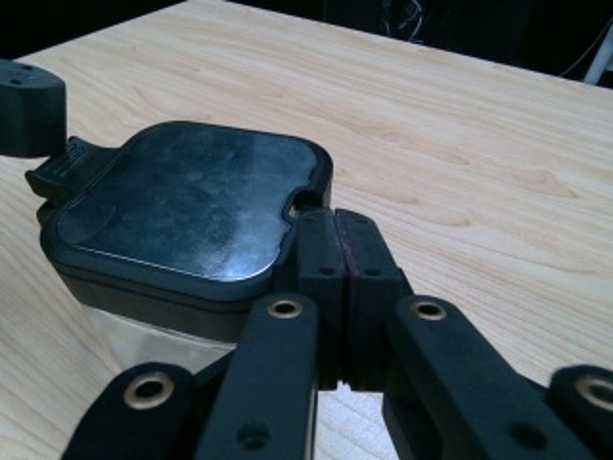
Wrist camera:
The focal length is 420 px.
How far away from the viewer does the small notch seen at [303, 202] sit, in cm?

10.8cm

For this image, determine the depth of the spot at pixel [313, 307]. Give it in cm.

7.1cm

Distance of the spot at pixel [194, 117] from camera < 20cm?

no

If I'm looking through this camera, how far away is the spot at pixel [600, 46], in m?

1.264m

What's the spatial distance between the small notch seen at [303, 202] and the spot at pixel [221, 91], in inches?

11.4in

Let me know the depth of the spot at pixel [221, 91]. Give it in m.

0.363m

